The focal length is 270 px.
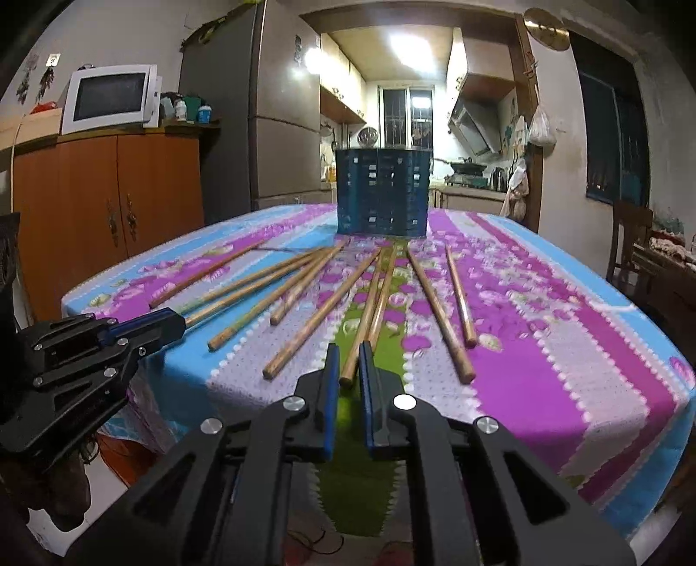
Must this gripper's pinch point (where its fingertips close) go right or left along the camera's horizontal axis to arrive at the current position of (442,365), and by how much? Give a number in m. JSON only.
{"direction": "right", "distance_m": 0.050}

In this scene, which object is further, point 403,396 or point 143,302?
point 143,302

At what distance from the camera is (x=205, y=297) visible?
21.4cm

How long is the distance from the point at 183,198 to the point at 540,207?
1.828 metres

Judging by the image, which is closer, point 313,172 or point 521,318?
point 521,318

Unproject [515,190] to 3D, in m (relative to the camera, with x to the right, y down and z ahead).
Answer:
(1.009, -0.595, 1.312)

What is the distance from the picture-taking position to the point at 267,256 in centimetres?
33.2

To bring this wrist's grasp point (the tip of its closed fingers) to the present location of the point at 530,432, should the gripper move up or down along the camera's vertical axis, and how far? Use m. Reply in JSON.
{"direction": "down", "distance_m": 0.028}

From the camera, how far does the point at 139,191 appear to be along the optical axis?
0.671 meters

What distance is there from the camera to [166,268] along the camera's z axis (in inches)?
12.06

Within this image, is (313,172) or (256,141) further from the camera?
(313,172)

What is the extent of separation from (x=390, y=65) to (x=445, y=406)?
361.0cm

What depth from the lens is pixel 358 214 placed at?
405 mm

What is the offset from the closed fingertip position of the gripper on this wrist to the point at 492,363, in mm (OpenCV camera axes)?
(82, 7, 5)

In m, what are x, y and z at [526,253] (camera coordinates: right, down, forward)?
(0.276, -0.054, 0.347)

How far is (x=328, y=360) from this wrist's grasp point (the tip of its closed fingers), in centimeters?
2.4

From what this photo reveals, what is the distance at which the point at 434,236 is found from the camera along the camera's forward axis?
16.51 inches

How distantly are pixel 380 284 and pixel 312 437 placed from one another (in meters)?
0.182

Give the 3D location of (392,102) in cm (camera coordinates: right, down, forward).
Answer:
(60.7, -263.8, 308.6)

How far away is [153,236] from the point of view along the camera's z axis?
777 millimetres

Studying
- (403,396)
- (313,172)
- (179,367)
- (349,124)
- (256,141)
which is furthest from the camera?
(349,124)

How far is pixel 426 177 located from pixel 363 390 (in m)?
0.359

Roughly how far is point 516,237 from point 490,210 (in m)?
1.339

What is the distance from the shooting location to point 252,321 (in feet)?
0.604

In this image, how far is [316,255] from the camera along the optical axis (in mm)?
320

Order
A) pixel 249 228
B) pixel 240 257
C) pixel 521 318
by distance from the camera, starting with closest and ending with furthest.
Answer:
pixel 521 318 → pixel 240 257 → pixel 249 228

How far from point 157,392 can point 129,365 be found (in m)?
0.064
